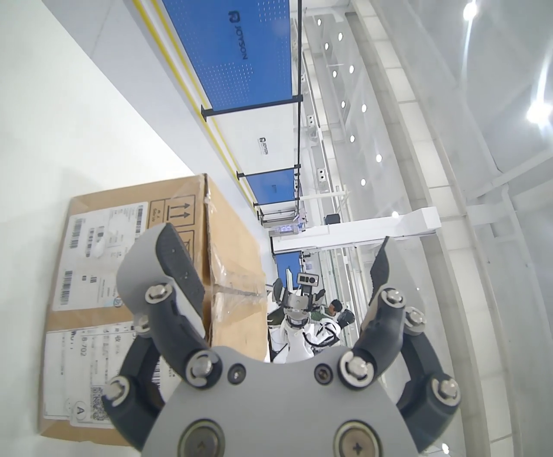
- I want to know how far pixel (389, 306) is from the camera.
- 75 mm
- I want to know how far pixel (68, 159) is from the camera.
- 224 mm
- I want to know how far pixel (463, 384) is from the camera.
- 4432 mm
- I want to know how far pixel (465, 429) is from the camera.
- 4284 mm
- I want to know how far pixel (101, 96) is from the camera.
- 277 mm
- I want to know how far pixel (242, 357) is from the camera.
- 64 mm
